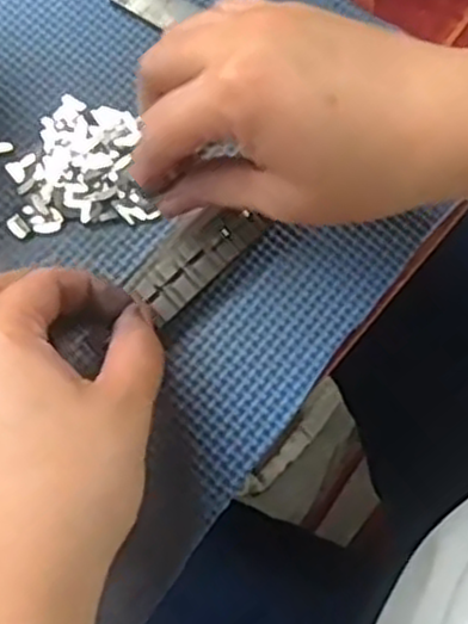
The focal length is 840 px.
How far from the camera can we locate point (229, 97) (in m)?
0.26

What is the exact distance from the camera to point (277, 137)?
0.26 m

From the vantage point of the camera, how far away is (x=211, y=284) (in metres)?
0.34

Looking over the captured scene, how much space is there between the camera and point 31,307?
0.28 meters

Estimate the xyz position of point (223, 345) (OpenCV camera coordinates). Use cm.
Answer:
(-0.4, 1.3, 34.3)

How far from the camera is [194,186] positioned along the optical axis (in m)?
0.31

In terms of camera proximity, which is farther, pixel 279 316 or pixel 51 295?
pixel 279 316

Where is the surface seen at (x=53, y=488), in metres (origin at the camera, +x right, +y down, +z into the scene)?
(-0.052, 0.050, 0.249)

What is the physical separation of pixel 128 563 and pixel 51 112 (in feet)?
0.61

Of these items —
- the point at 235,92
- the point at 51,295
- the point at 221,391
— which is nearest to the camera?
the point at 235,92

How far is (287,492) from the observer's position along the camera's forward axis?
3.507ft

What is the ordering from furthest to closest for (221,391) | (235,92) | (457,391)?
(457,391) > (221,391) > (235,92)

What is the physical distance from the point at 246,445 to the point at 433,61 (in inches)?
6.34

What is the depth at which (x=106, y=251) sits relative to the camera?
350mm

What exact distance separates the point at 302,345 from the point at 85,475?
0.12 m

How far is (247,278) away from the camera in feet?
1.14

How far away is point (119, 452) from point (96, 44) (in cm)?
19.5

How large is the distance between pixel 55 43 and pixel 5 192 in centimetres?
7.5

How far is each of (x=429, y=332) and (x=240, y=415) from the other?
0.627ft

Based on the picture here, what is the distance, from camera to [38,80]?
1.213ft

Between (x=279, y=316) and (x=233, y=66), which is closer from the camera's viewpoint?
(x=233, y=66)

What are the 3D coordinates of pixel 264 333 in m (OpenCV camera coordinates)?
(0.012, 0.008, 0.346)

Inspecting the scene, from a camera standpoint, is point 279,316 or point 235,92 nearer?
point 235,92
